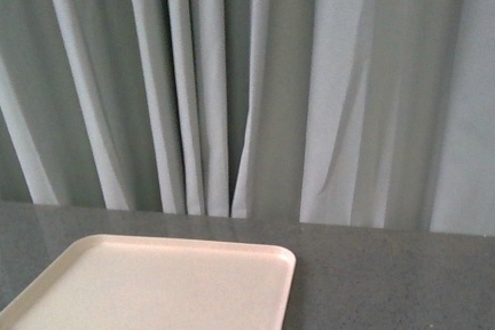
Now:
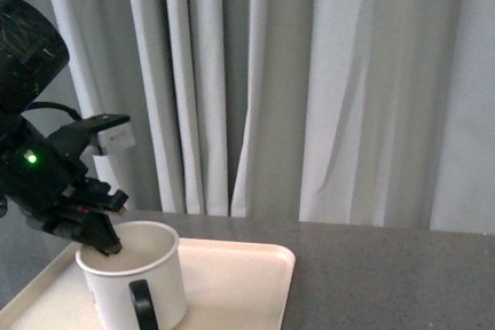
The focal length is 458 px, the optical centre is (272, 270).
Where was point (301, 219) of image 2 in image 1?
[302, 220]
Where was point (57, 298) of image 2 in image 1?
[58, 299]
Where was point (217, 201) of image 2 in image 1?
[217, 202]
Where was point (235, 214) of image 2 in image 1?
[236, 215]
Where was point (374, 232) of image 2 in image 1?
[374, 233]
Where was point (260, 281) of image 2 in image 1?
[261, 282]
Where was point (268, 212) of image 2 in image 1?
[269, 213]
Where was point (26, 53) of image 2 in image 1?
moved
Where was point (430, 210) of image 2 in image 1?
[430, 211]
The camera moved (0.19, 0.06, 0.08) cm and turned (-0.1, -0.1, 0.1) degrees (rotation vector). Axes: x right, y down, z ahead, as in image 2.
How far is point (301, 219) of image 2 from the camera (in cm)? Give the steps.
Same point in image 1: (302, 220)
Lens distortion: small
With the camera's turn undone = (302, 220) rotated by (0.1, 0.1, -0.1) degrees = (303, 219)
Shift in x = 303 - 301 = 2 px, too small to triangulate
Depth ~ 69.4 cm
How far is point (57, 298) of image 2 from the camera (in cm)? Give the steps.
Same point in image 1: (58, 299)
Lens distortion: small
With the camera's turn undone = (58, 299) rotated by (0.1, 0.1, -0.1) degrees = (59, 299)
Shift in x = 59 - 57 = 2 px, too small to triangulate
Depth ~ 53.5 cm
